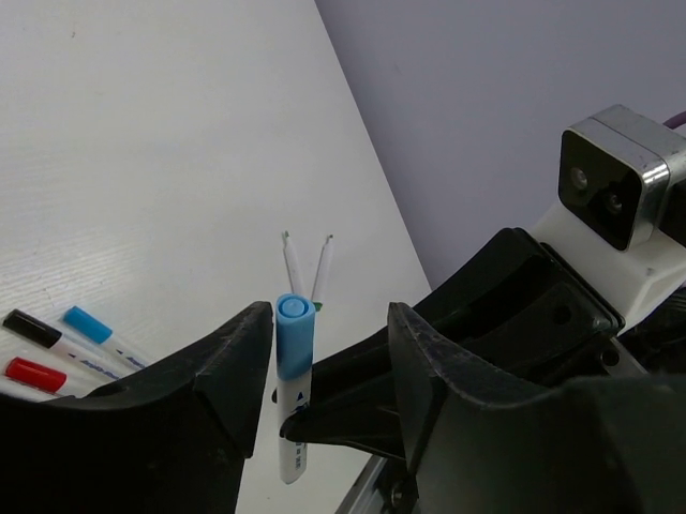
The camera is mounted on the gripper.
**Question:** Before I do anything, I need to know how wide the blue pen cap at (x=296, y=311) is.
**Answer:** Around 1.2 cm, I'd say.

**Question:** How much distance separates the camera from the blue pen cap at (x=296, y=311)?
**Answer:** Roughly 12.9 cm from the viewpoint.

